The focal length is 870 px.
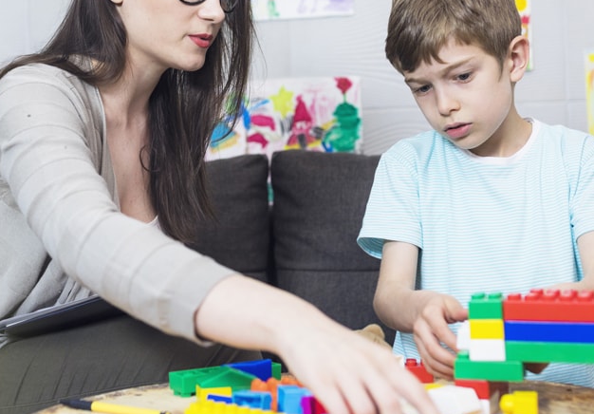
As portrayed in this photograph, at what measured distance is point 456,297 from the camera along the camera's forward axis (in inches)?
60.8

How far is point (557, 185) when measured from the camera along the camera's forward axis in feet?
4.98

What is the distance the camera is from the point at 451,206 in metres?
1.59

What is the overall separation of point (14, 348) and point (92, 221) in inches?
19.0

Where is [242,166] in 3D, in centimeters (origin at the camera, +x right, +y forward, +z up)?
(-14, 218, 10)

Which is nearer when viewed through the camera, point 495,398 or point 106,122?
point 495,398

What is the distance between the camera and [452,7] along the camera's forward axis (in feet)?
4.83

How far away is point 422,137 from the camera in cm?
171

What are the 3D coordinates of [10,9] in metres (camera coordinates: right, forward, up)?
(-0.86, 2.63, 0.59)

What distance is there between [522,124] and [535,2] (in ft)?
3.16

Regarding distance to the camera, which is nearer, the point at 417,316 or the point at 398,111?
the point at 417,316

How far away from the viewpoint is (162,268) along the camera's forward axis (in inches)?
34.4

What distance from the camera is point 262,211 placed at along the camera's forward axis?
218 cm

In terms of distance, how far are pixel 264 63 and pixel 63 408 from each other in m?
1.61

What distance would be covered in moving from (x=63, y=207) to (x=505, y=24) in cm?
87

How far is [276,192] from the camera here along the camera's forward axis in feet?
7.19

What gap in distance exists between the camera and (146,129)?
170 cm

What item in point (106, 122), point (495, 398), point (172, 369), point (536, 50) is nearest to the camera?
point (495, 398)

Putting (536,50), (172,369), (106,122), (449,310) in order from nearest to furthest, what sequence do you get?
(449,310)
(172,369)
(106,122)
(536,50)

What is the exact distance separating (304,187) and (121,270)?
126 cm

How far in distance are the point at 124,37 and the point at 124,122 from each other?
17 cm

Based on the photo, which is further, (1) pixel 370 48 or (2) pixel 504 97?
(1) pixel 370 48

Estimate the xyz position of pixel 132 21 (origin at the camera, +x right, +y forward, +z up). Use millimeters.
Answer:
(-286, 1521, 323)
